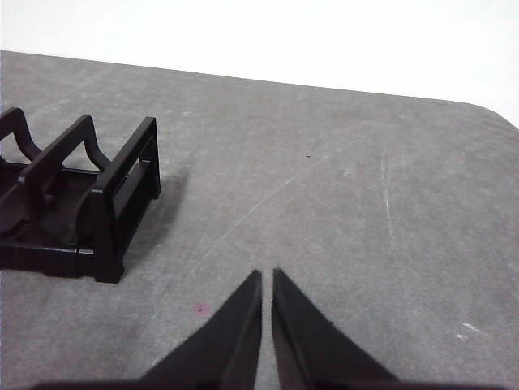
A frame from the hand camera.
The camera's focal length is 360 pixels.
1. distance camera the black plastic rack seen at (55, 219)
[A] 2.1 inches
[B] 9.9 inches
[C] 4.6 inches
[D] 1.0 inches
[B] 9.9 inches
